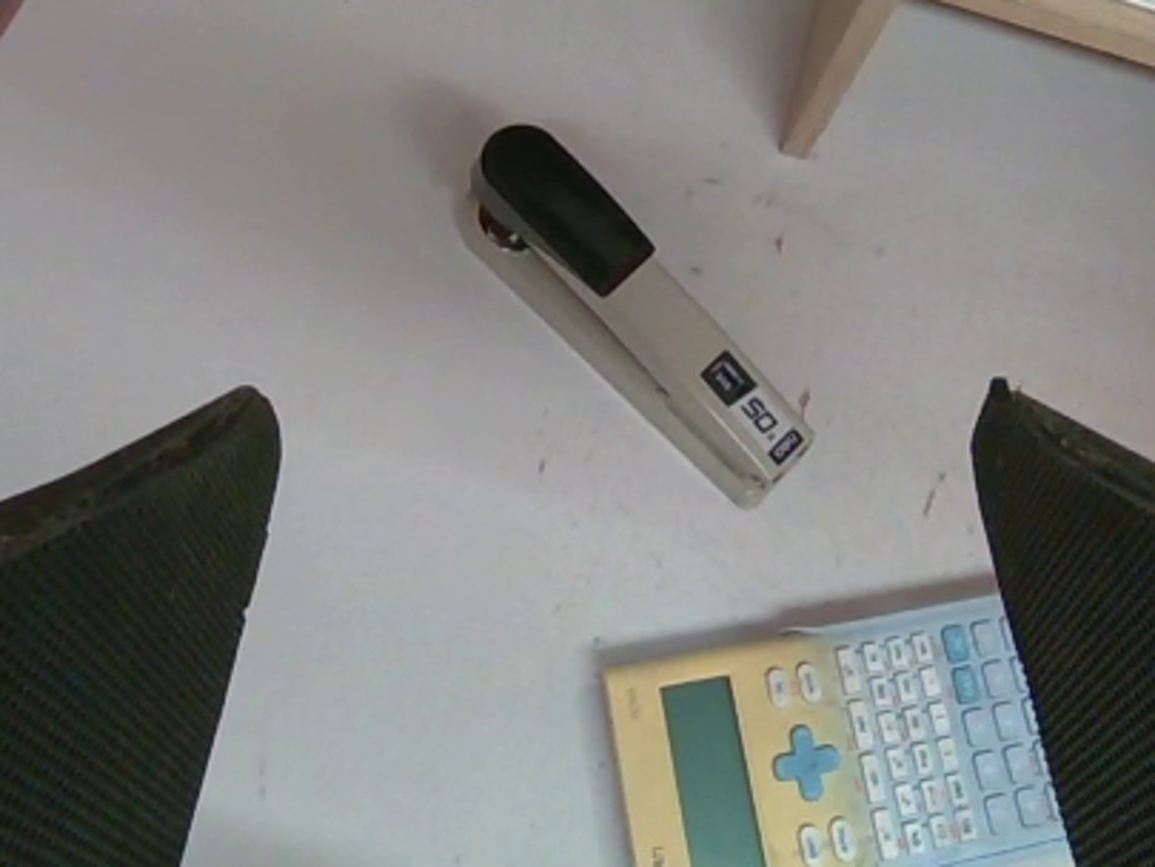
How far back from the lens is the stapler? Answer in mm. 363 mm
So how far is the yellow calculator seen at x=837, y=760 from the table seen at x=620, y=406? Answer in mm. 135 mm
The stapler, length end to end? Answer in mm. 144 mm
